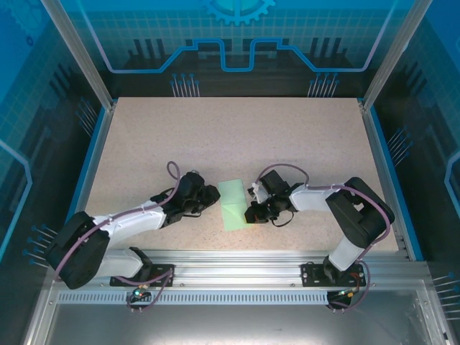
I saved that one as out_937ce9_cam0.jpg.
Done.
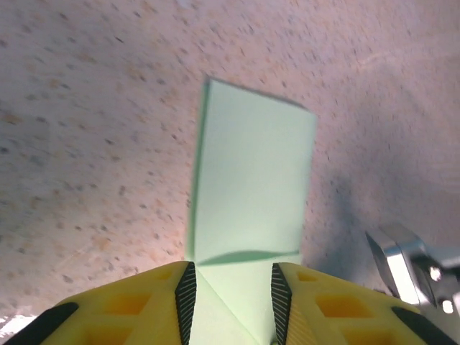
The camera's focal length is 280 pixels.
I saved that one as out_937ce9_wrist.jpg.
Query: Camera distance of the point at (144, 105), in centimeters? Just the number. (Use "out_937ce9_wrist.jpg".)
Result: 12.8
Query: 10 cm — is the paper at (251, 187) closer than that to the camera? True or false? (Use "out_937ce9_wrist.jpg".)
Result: False
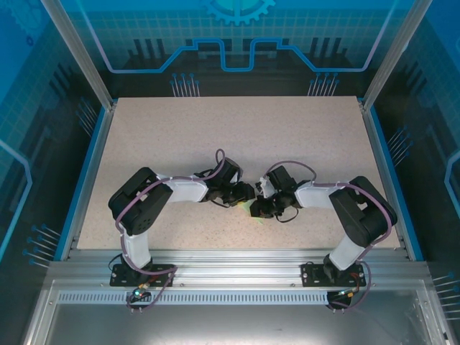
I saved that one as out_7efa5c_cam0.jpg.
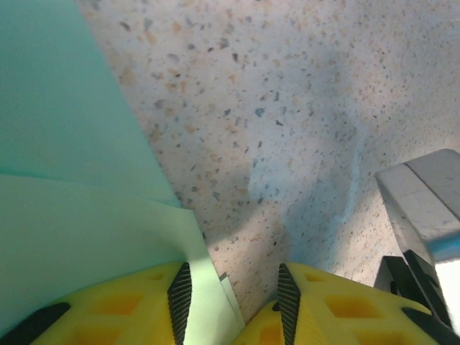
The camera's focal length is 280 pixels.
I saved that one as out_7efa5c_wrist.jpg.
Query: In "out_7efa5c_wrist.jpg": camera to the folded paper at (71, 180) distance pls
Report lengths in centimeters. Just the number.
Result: 6.3
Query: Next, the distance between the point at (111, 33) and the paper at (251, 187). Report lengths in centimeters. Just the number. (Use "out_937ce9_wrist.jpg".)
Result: 10.9
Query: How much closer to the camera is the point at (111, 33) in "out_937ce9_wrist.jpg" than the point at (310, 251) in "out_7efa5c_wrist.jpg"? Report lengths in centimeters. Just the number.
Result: 3.7
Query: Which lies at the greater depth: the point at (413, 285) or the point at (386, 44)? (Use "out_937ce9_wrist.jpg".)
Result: point at (386, 44)
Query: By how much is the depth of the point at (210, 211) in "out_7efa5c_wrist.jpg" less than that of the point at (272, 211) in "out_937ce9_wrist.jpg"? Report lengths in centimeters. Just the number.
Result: 9.1
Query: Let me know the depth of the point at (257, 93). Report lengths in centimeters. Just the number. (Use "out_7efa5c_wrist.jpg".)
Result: 9.6
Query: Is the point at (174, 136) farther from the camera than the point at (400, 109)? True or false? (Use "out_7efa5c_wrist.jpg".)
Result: False
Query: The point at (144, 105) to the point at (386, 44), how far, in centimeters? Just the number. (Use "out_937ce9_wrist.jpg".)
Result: 26.1
